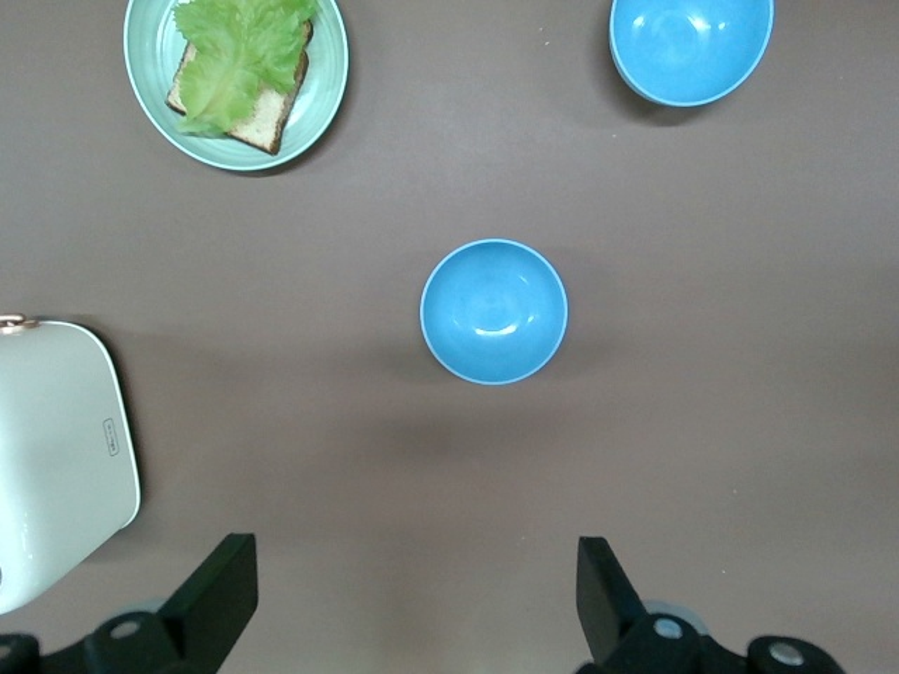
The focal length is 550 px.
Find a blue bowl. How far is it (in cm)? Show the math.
Location: (495, 302)
Opposite edges: (420, 311), (566, 311)
Size in the image = 566 - 420 = 146 px
Physical size ≈ 13.4 cm
Depth = focal length * physical size / size in the image = 550 * 13.4 / 146 = 50.5 cm
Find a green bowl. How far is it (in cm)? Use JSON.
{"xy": [155, 42], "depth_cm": 49.0}
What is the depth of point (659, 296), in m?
0.544
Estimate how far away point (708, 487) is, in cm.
58.6
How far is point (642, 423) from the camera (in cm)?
57.2
